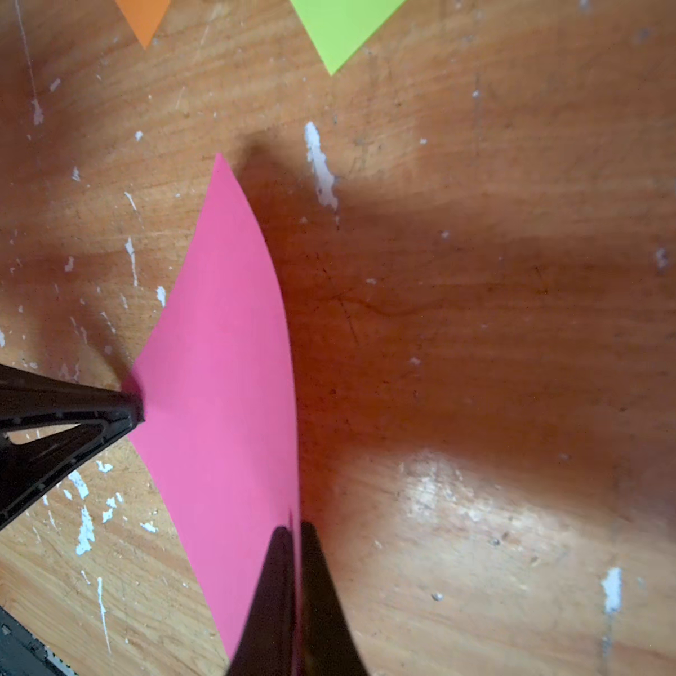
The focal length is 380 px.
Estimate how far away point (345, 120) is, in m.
0.12
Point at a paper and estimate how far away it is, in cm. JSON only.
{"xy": [209, 336], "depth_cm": 16.0}
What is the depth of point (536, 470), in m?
0.11
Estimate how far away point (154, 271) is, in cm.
17.4
